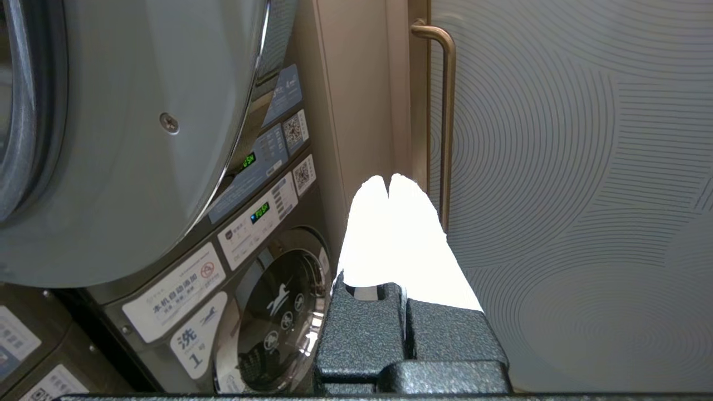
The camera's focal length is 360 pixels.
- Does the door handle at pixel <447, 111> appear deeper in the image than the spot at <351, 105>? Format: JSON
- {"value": false}
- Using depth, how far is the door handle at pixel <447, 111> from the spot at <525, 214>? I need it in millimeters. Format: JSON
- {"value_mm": 338}
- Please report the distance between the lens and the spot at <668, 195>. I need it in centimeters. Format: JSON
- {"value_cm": 73.1}
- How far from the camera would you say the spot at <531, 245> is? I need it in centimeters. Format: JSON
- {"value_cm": 93.2}
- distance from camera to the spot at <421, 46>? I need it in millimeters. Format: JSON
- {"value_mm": 776}
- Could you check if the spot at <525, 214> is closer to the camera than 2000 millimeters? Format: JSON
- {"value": true}
